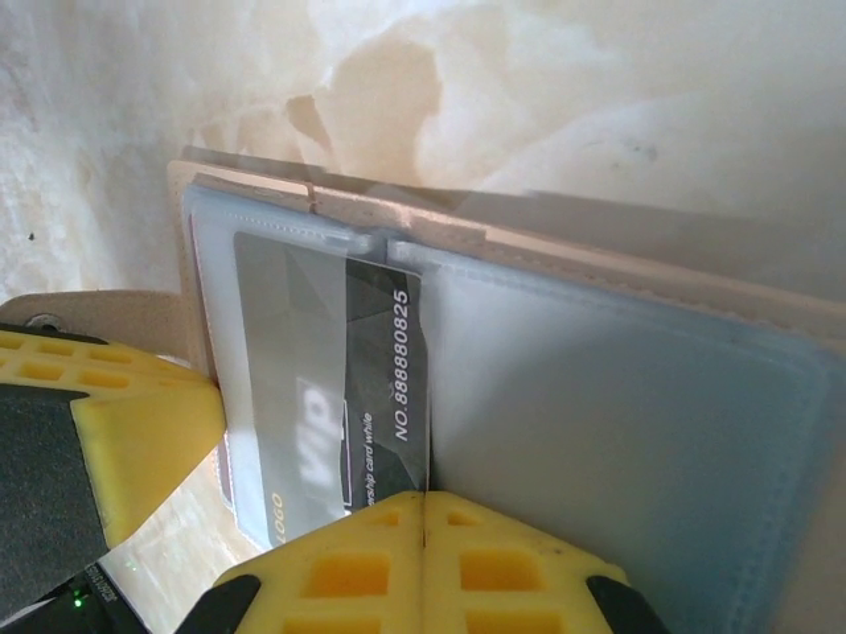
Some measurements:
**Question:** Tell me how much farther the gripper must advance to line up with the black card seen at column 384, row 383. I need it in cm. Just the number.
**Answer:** 1.3

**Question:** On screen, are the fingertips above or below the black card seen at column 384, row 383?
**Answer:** Below.

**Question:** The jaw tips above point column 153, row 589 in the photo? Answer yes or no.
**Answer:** Yes.

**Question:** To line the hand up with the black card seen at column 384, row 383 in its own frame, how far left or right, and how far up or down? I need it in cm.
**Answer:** left: 0.8 and up: 2.1

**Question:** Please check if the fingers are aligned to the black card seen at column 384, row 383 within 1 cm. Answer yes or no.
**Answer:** No.

